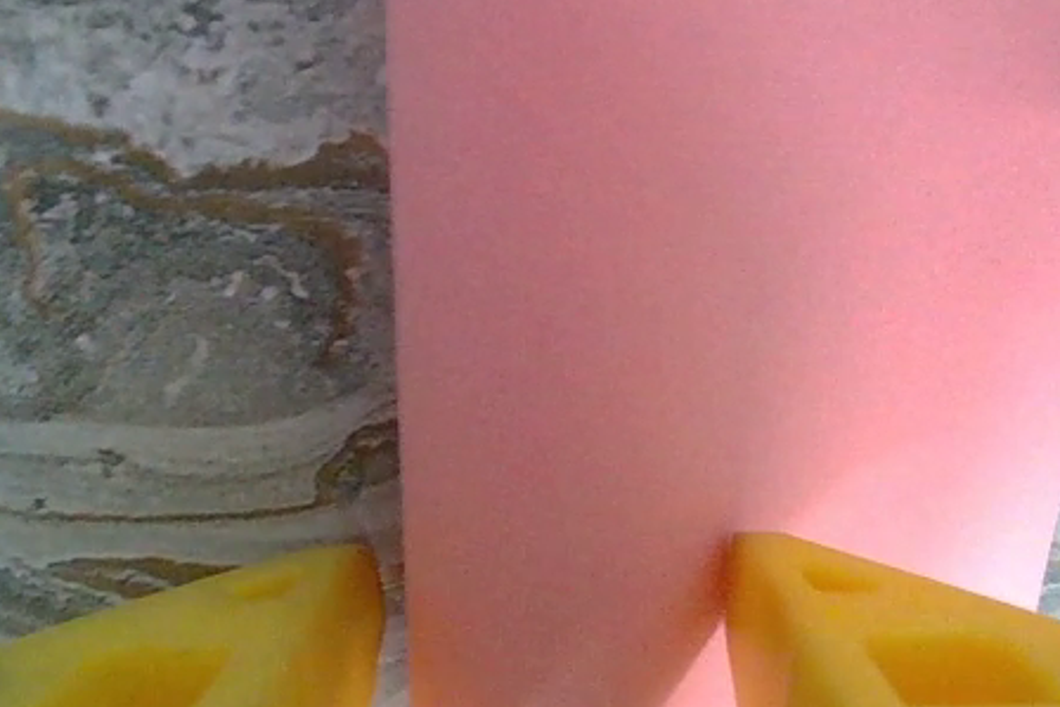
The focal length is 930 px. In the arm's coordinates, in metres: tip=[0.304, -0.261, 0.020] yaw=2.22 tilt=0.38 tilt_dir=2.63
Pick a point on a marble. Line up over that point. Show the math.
Marble: at (79, 282)
Where the gripper would land: (537, 577)
Offset right in the picture ≈ -0.038 m
Offset up in the picture ≈ 0.036 m
Picture right, in the arm's axes = (cos(yaw), sin(yaw)) = (cos(2.22), sin(2.22)) = (-0.605, 0.797)
Picture up, in the arm's axes = (-sin(yaw), cos(yaw)) = (-0.797, -0.605)
Move = offset right * picture right + offset up * picture up = -0.038 * (-0.605, 0.797) + 0.036 * (-0.797, -0.605) = (-0.006, -0.052) m
Goal = tip + move = (0.304, -0.261) + (-0.006, -0.052) = (0.298, -0.313) m
Distance to move = sqrt((-0.006)^2 + (-0.052)^2) = 0.052 m
Already lined up (within 0.02 m)? 0.052 >= 0.02, so no
